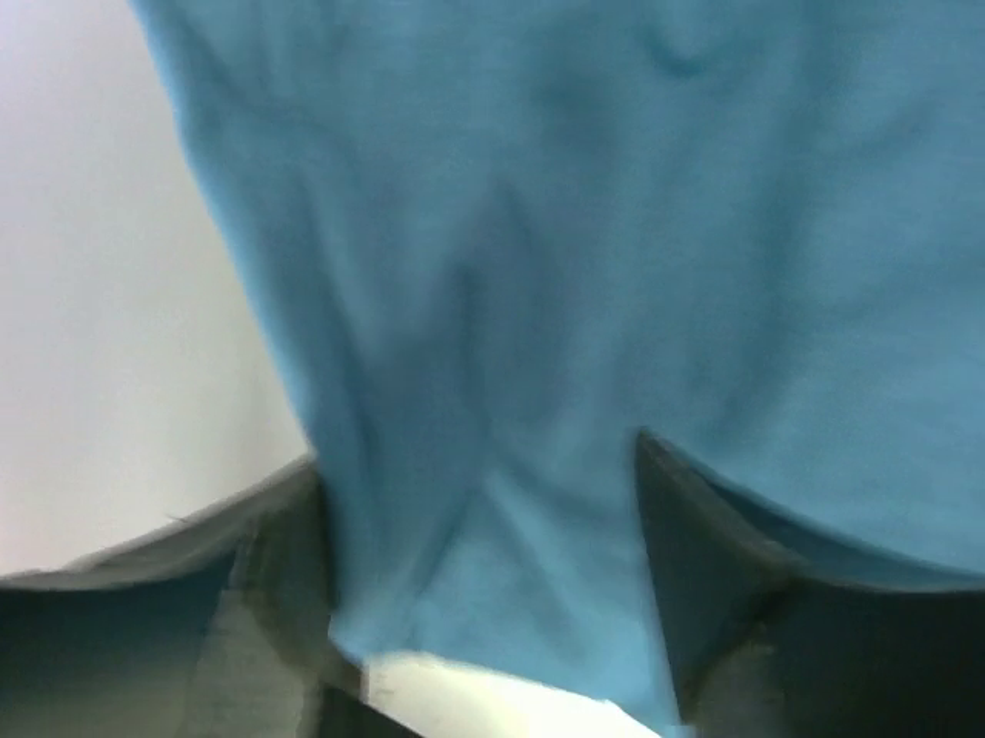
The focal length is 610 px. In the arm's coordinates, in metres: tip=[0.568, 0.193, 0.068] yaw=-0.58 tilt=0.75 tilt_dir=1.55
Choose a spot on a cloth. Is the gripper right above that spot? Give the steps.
Cloth: pixel (531, 231)
Going straight down, the gripper lands at: (518, 427)
Offset right in the image ~ 0.003 m
Offset up in the image ~ 0.051 m
Image right, in the arm's axes = (cos(yaw), sin(yaw)) = (cos(-0.58), sin(-0.58)) = (0.836, -0.548)
Image up, in the arm's axes = (-sin(yaw), cos(yaw)) = (0.548, 0.836)
Move = offset right * image right + offset up * image up = 0.003 * (0.836, -0.548) + 0.051 * (0.548, 0.836) = (0.030, 0.041) m
New position = tip + move = (0.568, 0.193) + (0.030, 0.041) = (0.598, 0.234) m
Distance to move = sqrt(0.030**2 + 0.041**2) = 0.051 m
Lined up (within 0.02 m)? 0.051 >= 0.02, so no
